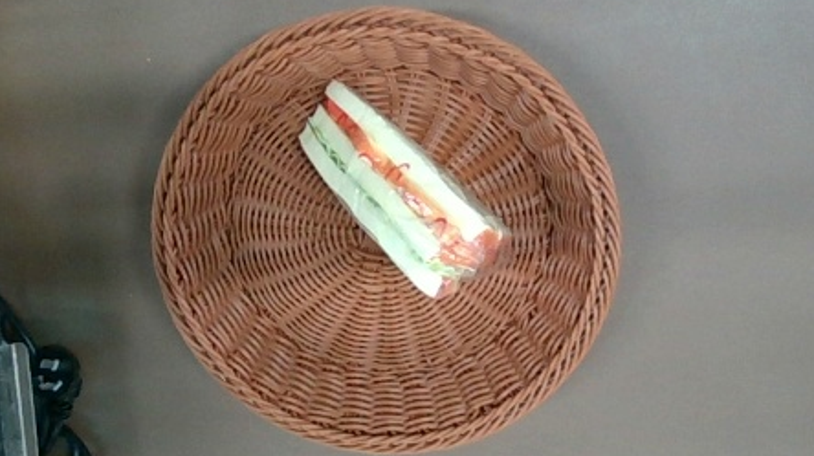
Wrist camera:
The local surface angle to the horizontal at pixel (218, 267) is 57°.
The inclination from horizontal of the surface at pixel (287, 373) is 57°.
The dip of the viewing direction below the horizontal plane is 72°.
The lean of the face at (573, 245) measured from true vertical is 28°.
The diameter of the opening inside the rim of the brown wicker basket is 0.271 m.
